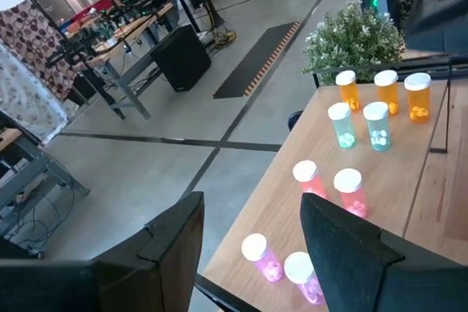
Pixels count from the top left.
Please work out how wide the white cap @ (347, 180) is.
About 2.6 cm

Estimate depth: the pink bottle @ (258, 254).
About 26.9 cm

